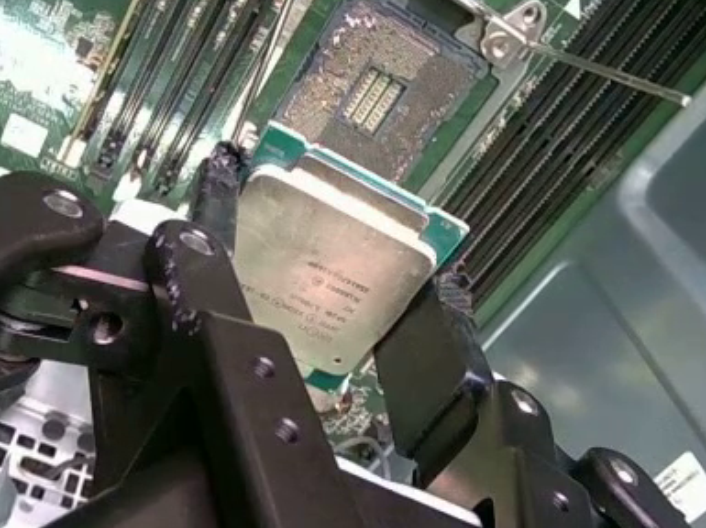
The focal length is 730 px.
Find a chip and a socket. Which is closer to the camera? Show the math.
Chip: at (332, 283), depth ≈ 15.8 cm
Socket: at (387, 76), depth ≈ 23.2 cm
Comparison: 15.8 < 23.2
Answer: chip
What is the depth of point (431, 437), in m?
0.132
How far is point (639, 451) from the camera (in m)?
0.200
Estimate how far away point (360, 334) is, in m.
0.164
